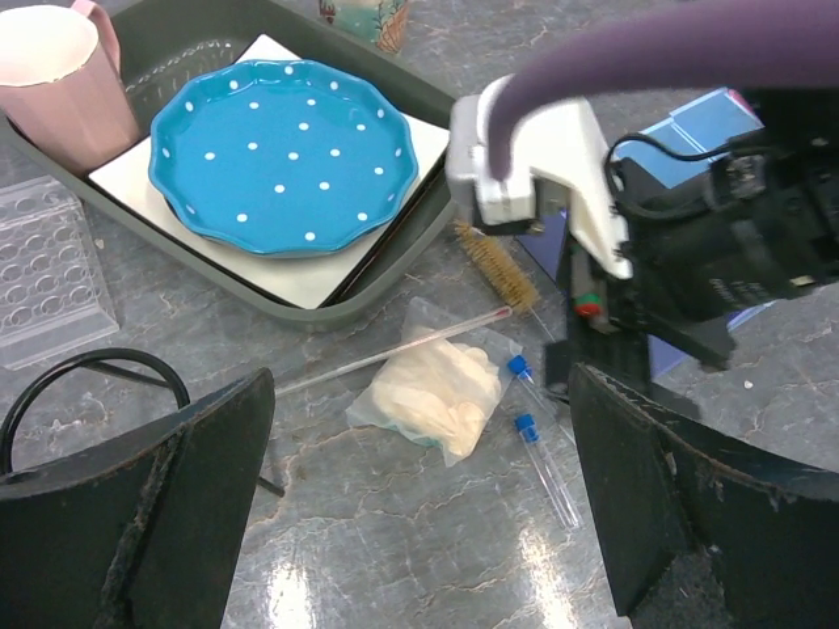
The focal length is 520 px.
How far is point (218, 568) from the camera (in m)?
0.109
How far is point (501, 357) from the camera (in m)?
0.400
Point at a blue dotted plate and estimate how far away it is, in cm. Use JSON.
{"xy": [281, 157], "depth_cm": 40.2}
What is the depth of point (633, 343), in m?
0.209
